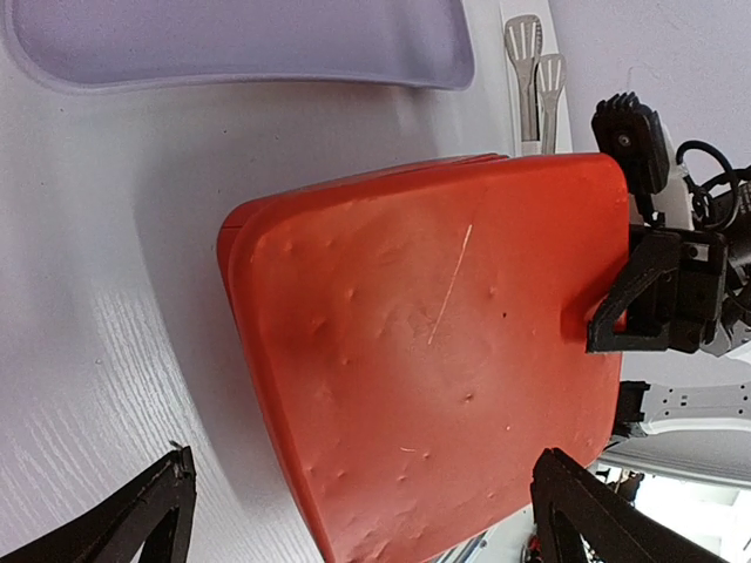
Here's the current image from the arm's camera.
Q: In this wrist-cam shot, is the purple tray near (82, 41) on the left or the right side of the fingers?
A: left
Q: How much does the wrist need to advance for the fingertips to be even with the purple tray near (82, 41) (cm)? Number only.
A: 6.7
Q: On the wrist camera, does the arm need to shift up or down to be pointed dead at the purple tray near (82, 41)?
A: up
